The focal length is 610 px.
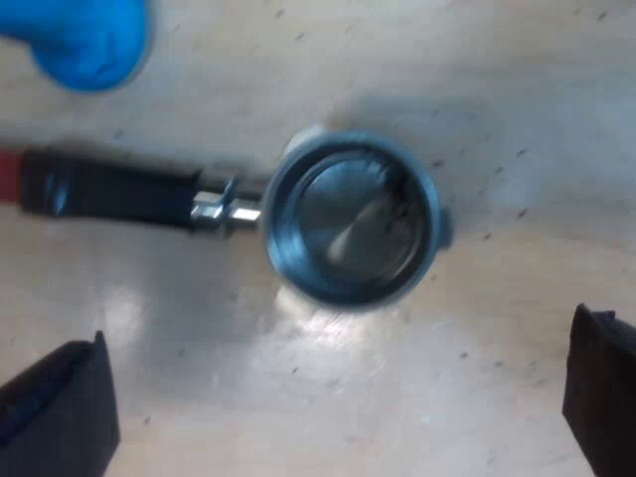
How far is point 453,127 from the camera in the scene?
0.22 meters

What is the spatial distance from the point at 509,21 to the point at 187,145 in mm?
130

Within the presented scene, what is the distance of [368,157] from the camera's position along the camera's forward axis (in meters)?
0.22

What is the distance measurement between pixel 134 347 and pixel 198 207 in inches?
3.00

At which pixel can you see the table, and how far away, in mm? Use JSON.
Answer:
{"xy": [298, 418], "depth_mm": 251}

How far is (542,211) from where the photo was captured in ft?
0.72

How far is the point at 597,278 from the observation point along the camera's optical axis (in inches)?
8.65

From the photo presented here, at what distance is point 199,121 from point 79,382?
0.17 m

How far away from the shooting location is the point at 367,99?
0.23 metres

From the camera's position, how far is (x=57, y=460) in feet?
0.27

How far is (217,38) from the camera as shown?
0.782 ft

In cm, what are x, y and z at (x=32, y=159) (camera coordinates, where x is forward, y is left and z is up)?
(23.0, 11.1, 3.4)

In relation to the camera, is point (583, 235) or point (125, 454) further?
point (125, 454)

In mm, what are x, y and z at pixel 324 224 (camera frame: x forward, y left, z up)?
(236, 1, 10)

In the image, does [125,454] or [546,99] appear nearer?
[546,99]

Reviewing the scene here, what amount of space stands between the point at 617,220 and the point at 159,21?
7.42 inches

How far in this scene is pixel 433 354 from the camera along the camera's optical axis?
236 mm

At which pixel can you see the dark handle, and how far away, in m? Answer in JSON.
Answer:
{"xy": [109, 189], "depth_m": 0.228}

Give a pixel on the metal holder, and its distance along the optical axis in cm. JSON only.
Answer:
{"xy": [349, 219], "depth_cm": 23.4}
